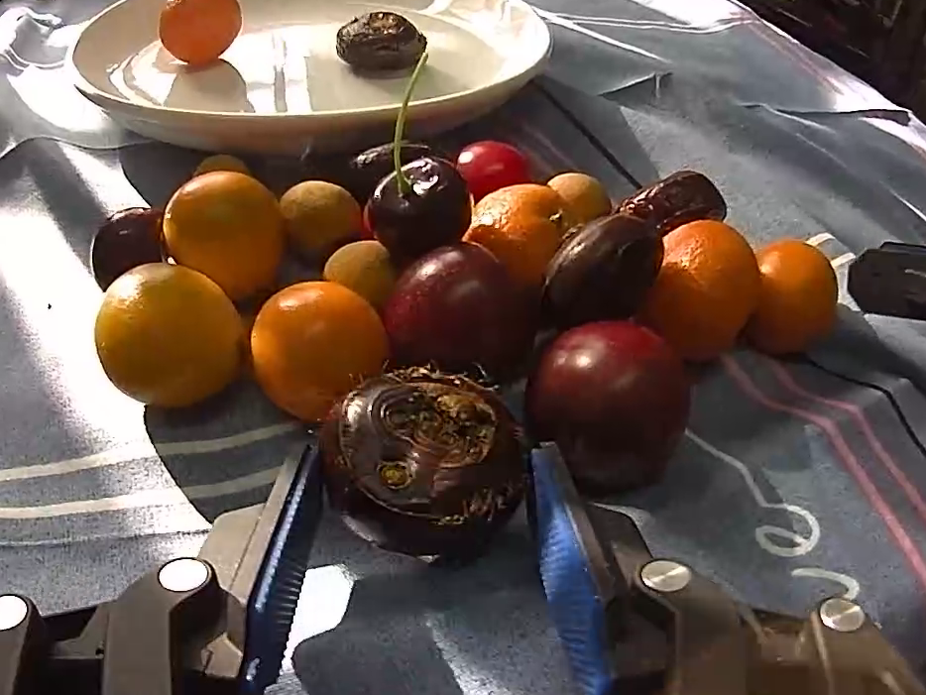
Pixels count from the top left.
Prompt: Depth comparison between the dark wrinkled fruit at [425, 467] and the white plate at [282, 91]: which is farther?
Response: the white plate

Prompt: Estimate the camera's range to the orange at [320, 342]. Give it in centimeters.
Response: around 14.5 cm

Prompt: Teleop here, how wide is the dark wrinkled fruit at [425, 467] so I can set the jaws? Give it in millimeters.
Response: around 39 mm

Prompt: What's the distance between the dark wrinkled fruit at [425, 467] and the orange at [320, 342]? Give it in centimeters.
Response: around 4.7 cm

